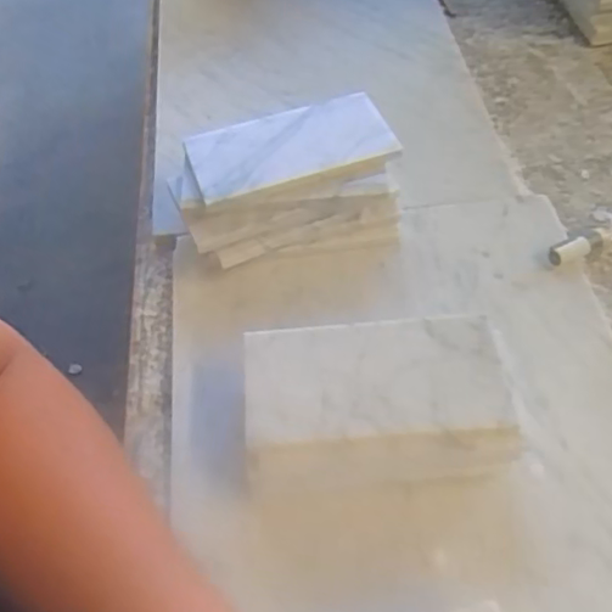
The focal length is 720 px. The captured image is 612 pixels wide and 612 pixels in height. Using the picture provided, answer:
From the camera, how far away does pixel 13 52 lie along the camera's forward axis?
1666mm

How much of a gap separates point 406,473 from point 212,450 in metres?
0.12

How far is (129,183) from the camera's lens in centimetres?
157.8

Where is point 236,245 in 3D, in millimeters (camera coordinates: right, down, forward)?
(-49, -43, 509)

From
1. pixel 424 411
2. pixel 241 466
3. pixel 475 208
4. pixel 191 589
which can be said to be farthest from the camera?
pixel 475 208

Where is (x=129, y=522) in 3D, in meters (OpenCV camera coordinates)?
(-0.075, 0.091, 0.315)

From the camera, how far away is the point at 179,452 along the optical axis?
1.540 ft

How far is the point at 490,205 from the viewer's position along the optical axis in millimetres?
564

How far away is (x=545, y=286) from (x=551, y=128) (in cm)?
18.1

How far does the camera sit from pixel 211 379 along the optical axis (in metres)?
0.48

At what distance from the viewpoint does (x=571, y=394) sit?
18.87 inches

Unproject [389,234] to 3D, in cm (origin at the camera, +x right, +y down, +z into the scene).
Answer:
(6.3, -5.5, 54.5)

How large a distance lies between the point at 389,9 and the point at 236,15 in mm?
152

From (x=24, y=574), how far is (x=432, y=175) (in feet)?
1.35

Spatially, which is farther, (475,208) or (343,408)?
(475,208)

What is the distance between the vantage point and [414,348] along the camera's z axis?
0.43 metres

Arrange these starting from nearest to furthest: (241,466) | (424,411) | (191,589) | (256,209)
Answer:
(191,589) < (424,411) < (241,466) < (256,209)

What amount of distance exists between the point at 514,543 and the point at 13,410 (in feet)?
0.92

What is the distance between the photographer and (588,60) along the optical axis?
693 mm

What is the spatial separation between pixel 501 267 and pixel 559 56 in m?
0.29

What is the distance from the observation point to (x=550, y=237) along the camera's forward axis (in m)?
0.55

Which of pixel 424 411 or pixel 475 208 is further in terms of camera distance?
pixel 475 208
